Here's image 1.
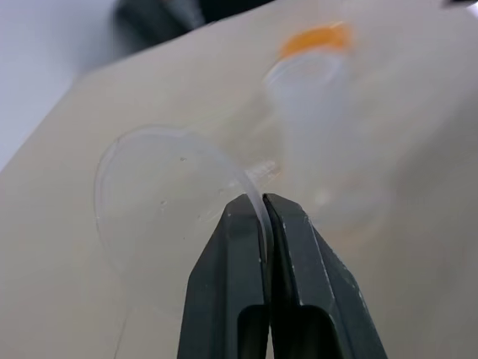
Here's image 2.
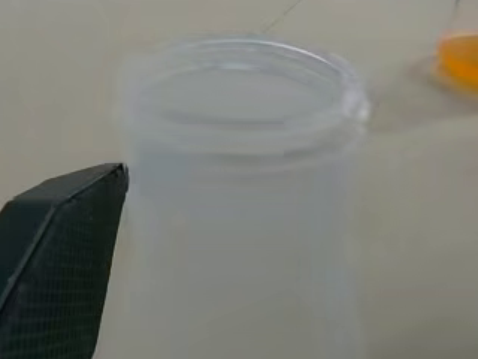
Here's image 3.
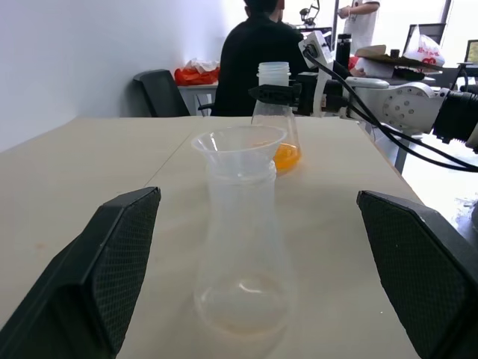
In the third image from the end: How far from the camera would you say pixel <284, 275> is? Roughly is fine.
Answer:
~6 cm
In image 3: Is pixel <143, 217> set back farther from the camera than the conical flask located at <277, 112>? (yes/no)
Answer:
no
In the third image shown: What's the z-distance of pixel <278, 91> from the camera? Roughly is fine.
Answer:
~38 cm
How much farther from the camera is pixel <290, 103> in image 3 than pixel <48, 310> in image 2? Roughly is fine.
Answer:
32 cm
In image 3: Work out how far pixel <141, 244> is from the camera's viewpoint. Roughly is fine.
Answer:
~8 cm
